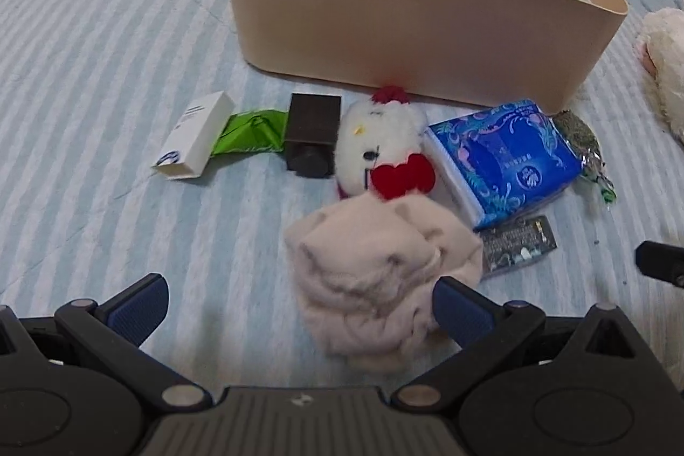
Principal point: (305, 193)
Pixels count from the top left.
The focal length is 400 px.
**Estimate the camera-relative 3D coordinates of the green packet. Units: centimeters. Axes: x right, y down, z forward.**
[-3.2, -2.9, 24.8]

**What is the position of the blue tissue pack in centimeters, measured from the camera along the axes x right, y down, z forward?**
[12.0, -1.3, 21.6]

